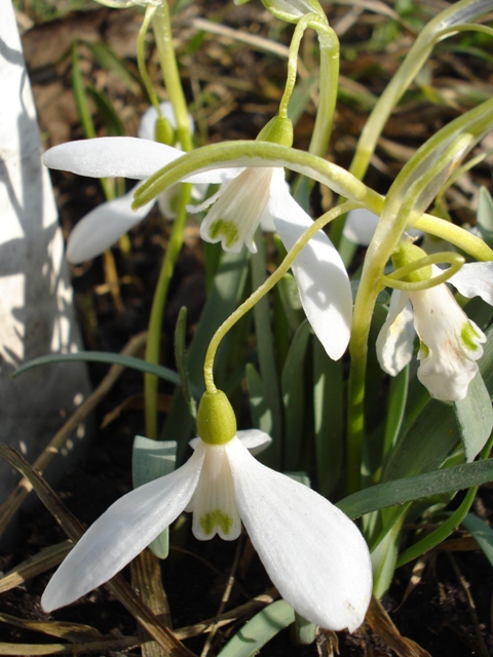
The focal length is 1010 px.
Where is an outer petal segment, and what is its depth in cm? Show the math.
Position in the image: (303, 543)
Edges: (229, 442), (361, 623)
Size in pixels = √((361 − 229)² + (623 − 442)²) = 224 px
Real size ≈ 2.5 cm
Depth = focal length × real size ÷ size in pixels = 1010 × 2.5 ÷ 224 = 11.3 cm
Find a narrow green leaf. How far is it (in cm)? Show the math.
Position in the image: (108, 359)
Edges: (17, 368), (198, 390)
Size in pixels = √((198 − 17)² + (390 − 368)²) = 182 px
Real size ≈ 2.7 cm
Depth = focal length × real size ÷ size in pixels = 1010 × 2.7 ÷ 182 = 15.0 cm
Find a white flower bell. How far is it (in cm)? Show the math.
Position in the image: (220, 508)
Edges: (106, 511), (365, 545)
Size in pixels = √((365 − 106)² + (545 − 511)²) = 261 px
Real size ≈ 3.0 cm
Depth = focal length × real size ÷ size in pixels = 1010 × 3.0 ÷ 261 = 11.6 cm
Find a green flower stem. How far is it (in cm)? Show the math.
Position in the image: (160, 309)
Edges: (146, 434), (185, 184)
Size in pixels = √((185 − 146)² + (434 − 184)²) = 253 px
Real size ≈ 4.3 cm
Depth = focal length × real size ÷ size in pixels = 1010 × 4.3 ÷ 253 = 17.2 cm
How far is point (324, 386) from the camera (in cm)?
15.1
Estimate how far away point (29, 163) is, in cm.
15.4
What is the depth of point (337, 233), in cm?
16.3
